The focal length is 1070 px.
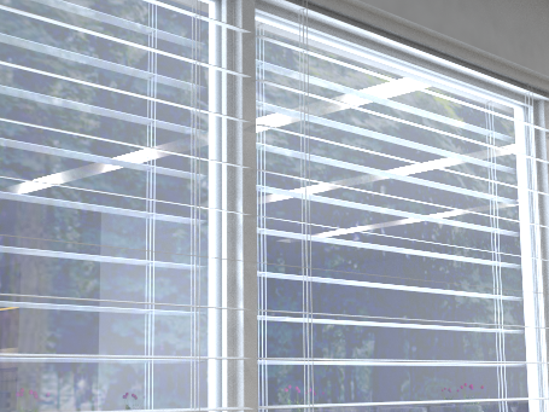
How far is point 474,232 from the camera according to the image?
13.6 ft

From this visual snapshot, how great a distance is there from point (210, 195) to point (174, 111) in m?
0.27

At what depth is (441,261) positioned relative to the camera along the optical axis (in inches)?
156

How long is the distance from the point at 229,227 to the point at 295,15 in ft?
2.60

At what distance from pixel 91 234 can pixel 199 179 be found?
13.4 inches

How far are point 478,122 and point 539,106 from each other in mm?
415

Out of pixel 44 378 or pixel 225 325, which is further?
pixel 225 325

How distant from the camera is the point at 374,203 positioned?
147 inches

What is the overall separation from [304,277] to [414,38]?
3.29 ft

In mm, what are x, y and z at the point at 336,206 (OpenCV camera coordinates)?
(208, 0, 3588)

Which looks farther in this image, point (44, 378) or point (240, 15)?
point (240, 15)

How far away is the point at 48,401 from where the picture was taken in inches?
108

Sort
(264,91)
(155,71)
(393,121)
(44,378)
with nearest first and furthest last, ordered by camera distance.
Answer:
(44,378) → (155,71) → (264,91) → (393,121)

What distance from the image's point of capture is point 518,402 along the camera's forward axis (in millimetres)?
4184

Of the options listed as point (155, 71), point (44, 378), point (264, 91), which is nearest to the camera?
point (44, 378)

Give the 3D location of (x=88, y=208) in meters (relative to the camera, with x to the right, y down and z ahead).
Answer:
(-0.49, 0.01, 2.90)

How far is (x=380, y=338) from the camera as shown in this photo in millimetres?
3654

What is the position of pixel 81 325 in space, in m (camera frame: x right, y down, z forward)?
(-0.50, 0.31, 2.84)

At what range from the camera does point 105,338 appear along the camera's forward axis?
288cm

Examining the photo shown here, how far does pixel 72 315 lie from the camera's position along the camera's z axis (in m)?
2.82

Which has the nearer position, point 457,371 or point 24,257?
point 24,257

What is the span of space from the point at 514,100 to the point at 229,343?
1.92m

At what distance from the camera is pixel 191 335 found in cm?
297
